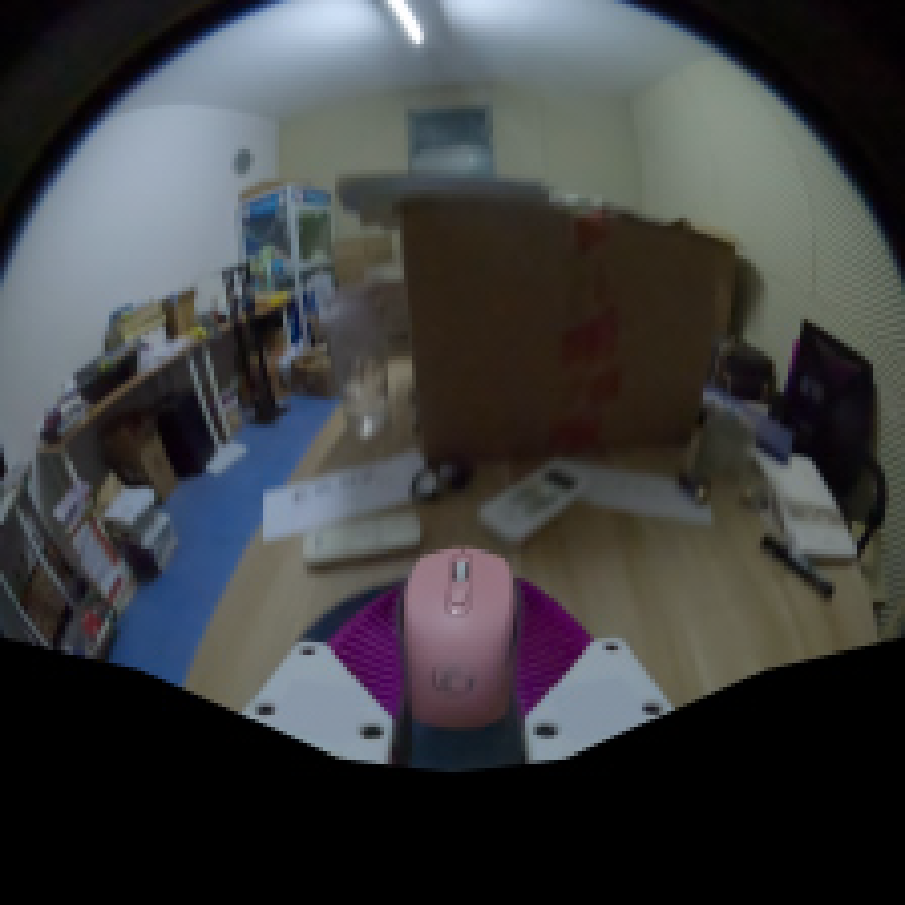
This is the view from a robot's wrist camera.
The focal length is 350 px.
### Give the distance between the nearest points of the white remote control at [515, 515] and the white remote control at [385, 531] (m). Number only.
0.058

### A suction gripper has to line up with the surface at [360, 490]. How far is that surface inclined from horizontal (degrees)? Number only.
1

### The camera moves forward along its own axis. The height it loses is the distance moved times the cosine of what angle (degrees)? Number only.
57

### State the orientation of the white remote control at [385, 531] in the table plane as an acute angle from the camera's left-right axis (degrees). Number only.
14

